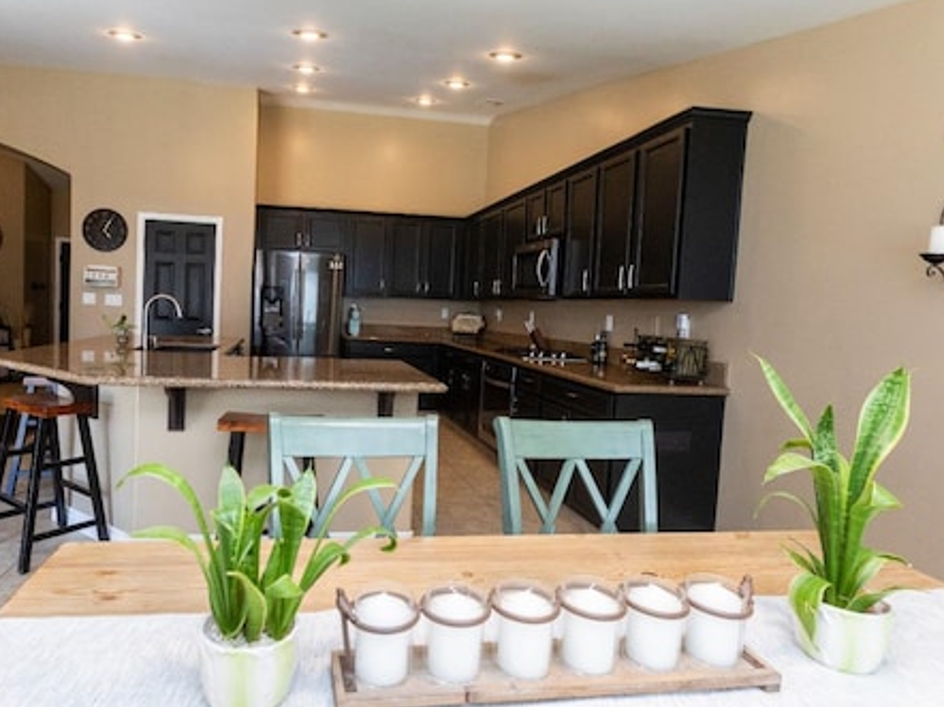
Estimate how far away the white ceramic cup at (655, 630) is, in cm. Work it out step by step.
Edges: (654, 579), (654, 671)
True size ~ 12.8 cm
Size in pixels = 671 - 579 = 92 px
Focal length ~ 660 px
Depth = focal length * true size / size in pixels = 660 * 12.8 / 92 = 91.8 cm
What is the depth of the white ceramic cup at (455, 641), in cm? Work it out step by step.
Edges: (455, 586), (455, 685)
True size ~ 12.9 cm
Size in pixels = 685 - 586 = 99 px
Depth = focal length * true size / size in pixels = 660 * 12.9 / 99 = 86.0 cm
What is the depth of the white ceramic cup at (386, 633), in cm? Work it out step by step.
Edges: (381, 590), (381, 688)
True size ~ 12.5 cm
Size in pixels = 688 - 590 = 98 px
Depth = focal length * true size / size in pixels = 660 * 12.5 / 98 = 84.2 cm
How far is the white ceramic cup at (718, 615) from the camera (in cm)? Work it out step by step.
Edges: (718, 578), (718, 667)
True size ~ 12.6 cm
Size in pixels = 667 - 578 = 89 px
Depth = focal length * true size / size in pixels = 660 * 12.6 / 89 = 93.4 cm
